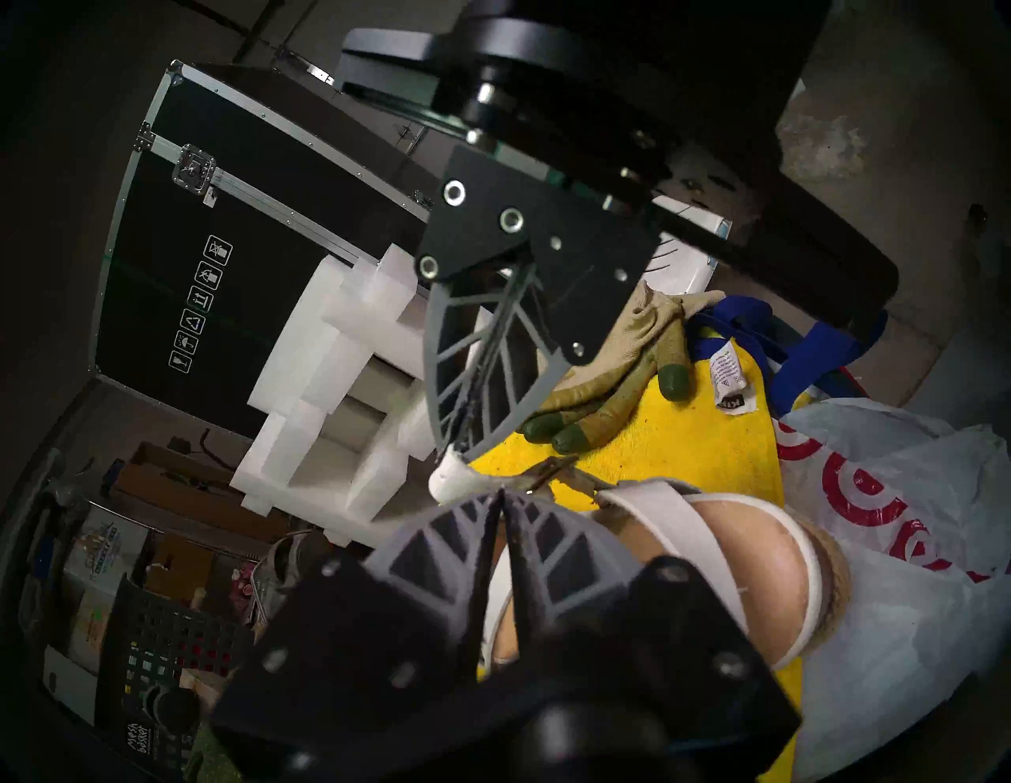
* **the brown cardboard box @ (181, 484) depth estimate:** 225.2 cm
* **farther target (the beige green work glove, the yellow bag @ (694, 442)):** the beige green work glove
